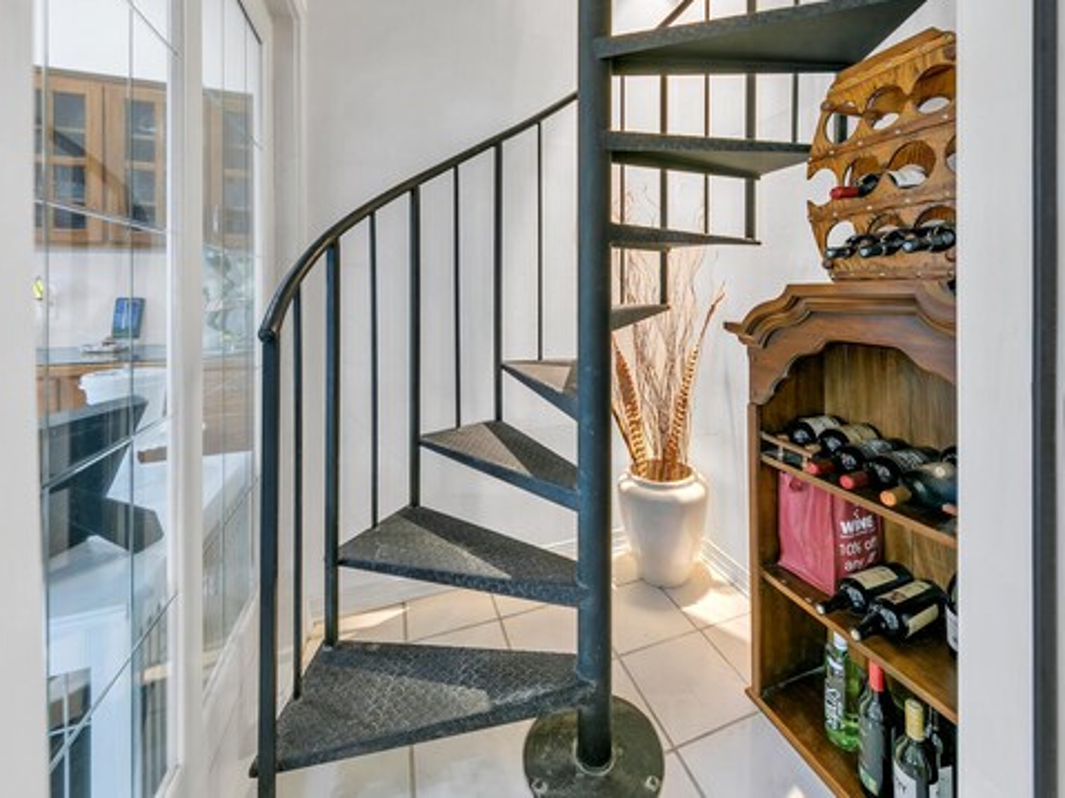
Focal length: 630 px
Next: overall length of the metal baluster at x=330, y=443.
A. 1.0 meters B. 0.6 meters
A
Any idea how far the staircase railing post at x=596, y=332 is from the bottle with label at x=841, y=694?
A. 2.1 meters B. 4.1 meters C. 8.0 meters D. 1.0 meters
D
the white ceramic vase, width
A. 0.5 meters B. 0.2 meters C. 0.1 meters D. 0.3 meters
D
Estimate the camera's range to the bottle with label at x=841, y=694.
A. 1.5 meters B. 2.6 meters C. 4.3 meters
A
